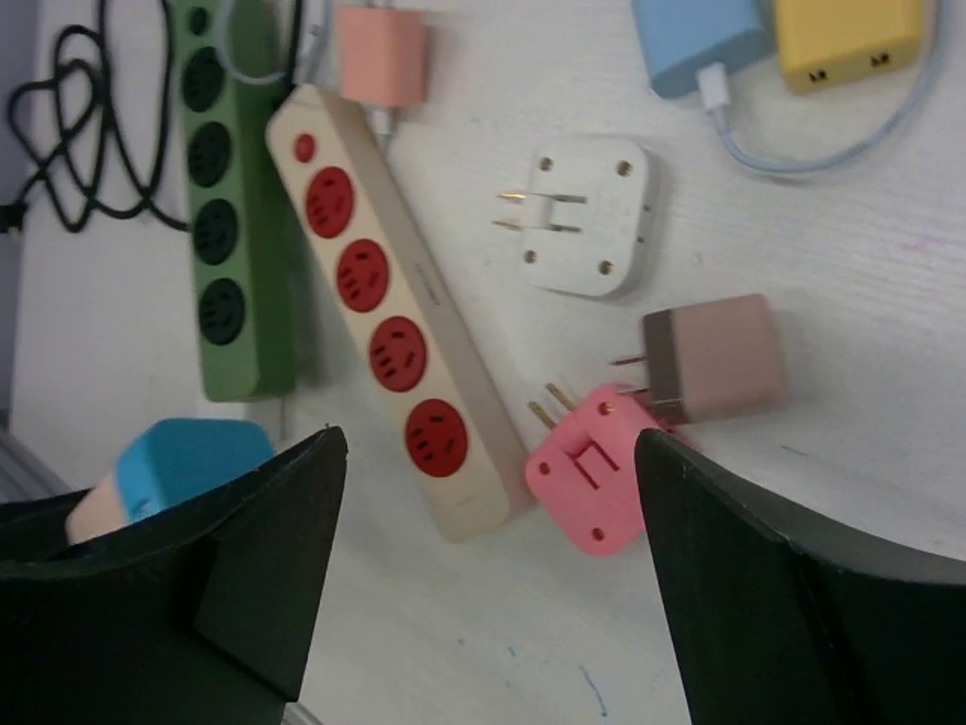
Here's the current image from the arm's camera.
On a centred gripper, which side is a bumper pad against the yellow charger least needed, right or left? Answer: left
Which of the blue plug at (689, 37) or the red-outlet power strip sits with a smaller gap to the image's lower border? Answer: the red-outlet power strip
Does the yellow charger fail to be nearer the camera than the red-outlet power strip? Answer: no
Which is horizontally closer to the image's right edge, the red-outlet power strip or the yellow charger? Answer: the yellow charger
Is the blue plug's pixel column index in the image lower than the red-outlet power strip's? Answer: no
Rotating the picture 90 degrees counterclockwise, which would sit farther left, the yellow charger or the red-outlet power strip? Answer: the yellow charger
